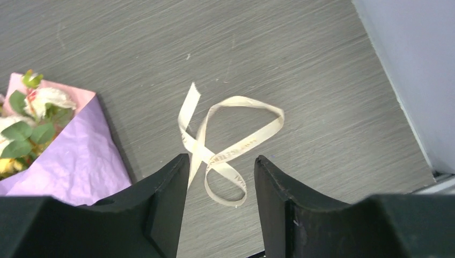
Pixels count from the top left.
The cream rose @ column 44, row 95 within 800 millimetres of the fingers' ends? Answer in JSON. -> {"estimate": true}
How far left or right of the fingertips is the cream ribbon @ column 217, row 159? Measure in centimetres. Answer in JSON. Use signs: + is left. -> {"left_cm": 1}
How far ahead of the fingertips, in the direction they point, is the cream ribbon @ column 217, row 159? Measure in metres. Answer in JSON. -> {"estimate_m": 0.16}
